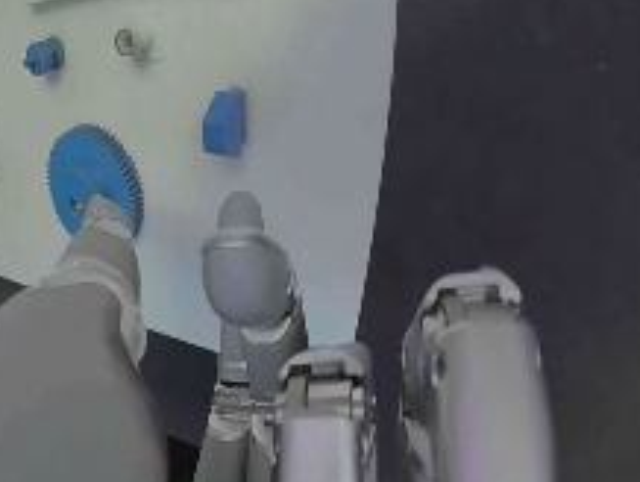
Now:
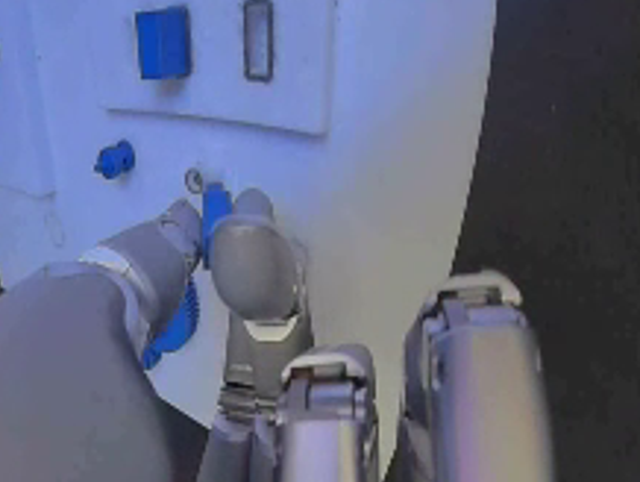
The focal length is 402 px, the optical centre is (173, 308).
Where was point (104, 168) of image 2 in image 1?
[32, 64]
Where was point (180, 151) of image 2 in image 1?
[108, 23]
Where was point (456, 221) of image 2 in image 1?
[390, 24]
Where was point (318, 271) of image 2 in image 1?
[260, 114]
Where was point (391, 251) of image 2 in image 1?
[330, 70]
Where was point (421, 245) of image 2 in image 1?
[359, 57]
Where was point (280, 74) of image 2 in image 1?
out of view
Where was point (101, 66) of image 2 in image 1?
out of view
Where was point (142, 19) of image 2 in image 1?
out of view
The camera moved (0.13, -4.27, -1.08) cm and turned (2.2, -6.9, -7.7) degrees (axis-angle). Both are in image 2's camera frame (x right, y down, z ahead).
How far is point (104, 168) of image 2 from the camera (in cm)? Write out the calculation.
In image 1: (32, 64)
Lens distortion: too large to triangulate
Estimated depth ≈ 21.0 cm
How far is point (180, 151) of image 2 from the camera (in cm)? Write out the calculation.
In image 1: (108, 23)
Lens distortion: too large to triangulate
Estimated depth ≈ 19.6 cm
